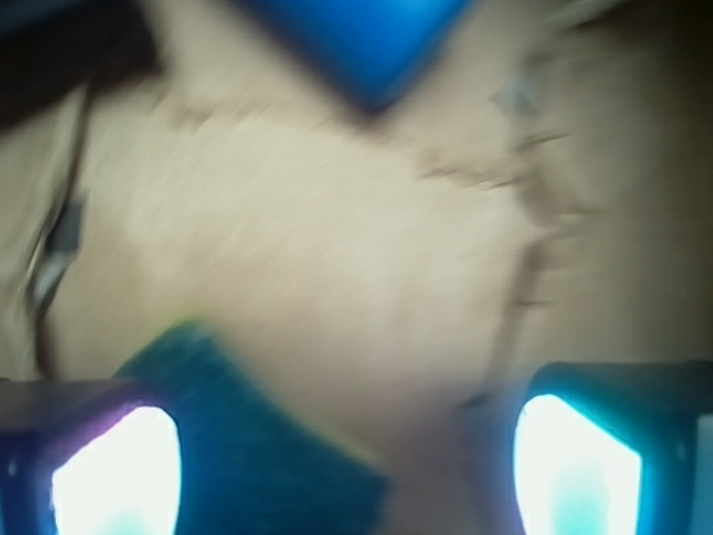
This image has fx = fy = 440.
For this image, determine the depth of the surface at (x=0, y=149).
0.089 metres

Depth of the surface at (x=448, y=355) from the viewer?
0.104 metres

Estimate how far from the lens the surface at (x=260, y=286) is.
0.098 metres

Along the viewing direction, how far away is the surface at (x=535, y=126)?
0.109 metres

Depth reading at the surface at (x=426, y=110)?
0.106 metres

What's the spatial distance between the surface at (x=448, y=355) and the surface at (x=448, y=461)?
0.024 metres

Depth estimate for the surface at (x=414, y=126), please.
0.105 metres

